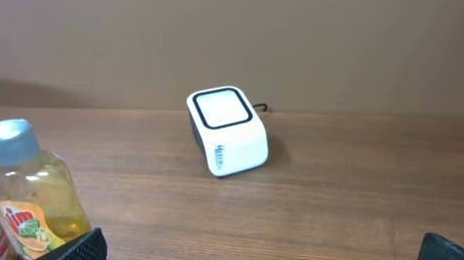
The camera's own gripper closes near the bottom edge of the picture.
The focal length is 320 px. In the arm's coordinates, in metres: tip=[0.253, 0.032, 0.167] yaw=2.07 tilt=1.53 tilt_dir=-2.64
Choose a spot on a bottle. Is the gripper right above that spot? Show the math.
Bottle: pixel (31, 186)
Where the gripper would land: below the image
Offset right in the image: about -0.178 m
Offset up in the image: about 0.127 m
Image right, in the arm's axes = (cos(yaw), sin(yaw)) = (cos(2.07), sin(2.07)) = (-0.479, 0.878)
Image up, in the arm's axes = (-sin(yaw), cos(yaw)) = (-0.878, -0.479)
Move = offset right * image right + offset up * image up = -0.178 * (-0.479, 0.878) + 0.127 * (-0.878, -0.479) = (-0.026, -0.217) m
Target = tip + move = (0.253, 0.032) + (-0.026, -0.217) = (0.227, -0.185) m
Length of the move = sqrt((-0.026)^2 + (-0.217)^2) = 0.219 m
Lined up (within 0.02 m)? 0.219 >= 0.02, so no
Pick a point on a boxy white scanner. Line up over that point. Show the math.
Boxy white scanner: pixel (229, 130)
Where the gripper would land: below the image
Offset right in the image: about -0.052 m
Offset up in the image: about 0.323 m
Image right, in the arm's axes = (cos(yaw), sin(yaw)) = (cos(2.07), sin(2.07)) = (-0.479, 0.878)
Image up, in the arm's axes = (-sin(yaw), cos(yaw)) = (-0.878, -0.479)
Move = offset right * image right + offset up * image up = -0.052 * (-0.479, 0.878) + 0.323 * (-0.878, -0.479) = (-0.259, -0.200) m
Target = tip + move = (0.253, 0.032) + (-0.259, -0.200) = (-0.006, -0.168) m
Length of the move = sqrt((-0.259)^2 + (-0.200)^2) = 0.327 m
Lined up to begin with (within 0.02 m)? 0.327 >= 0.02, so no
